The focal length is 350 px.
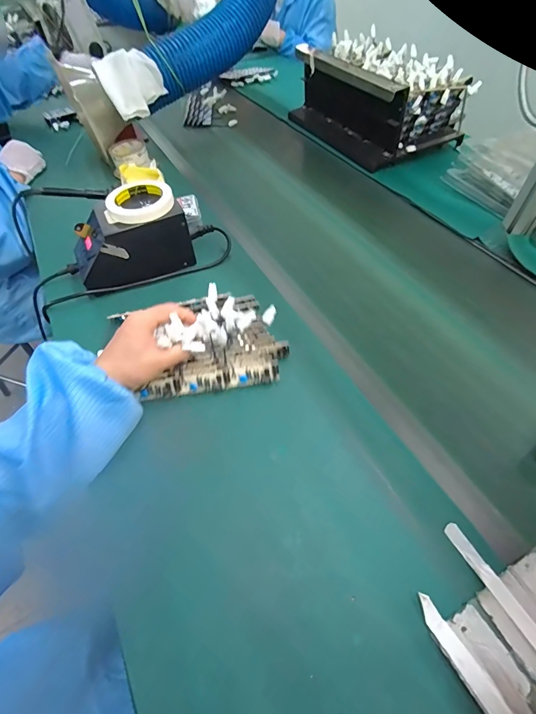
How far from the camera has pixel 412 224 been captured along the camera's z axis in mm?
710

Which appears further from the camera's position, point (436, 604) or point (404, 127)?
point (404, 127)

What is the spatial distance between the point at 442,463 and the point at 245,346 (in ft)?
0.914

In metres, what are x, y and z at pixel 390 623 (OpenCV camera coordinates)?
(0.109, 0.236, 0.312)

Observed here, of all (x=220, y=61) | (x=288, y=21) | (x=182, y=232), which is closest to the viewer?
(x=182, y=232)

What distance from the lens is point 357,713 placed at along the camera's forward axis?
0.284 metres

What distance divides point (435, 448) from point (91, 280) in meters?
0.553

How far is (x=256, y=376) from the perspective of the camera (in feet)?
1.515

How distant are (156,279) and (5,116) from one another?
0.917 m

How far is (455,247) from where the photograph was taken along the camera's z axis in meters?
0.664

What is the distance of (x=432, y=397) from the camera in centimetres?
45.0

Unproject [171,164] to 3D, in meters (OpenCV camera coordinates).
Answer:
(-0.249, -0.500, 0.912)

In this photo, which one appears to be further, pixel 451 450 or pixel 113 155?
pixel 113 155

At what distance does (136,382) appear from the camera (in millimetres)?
418

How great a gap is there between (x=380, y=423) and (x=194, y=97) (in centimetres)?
112.6

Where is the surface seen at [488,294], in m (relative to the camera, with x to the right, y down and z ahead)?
(0.373, -0.106, 0.594)

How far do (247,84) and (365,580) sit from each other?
1.530 metres

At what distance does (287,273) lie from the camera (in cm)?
61.3

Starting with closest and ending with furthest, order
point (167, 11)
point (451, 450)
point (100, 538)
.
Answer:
point (100, 538) < point (451, 450) < point (167, 11)

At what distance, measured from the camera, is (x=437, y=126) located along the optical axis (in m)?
0.888

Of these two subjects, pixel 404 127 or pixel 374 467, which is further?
pixel 404 127

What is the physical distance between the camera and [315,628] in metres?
0.324

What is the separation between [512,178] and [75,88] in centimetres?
96.9
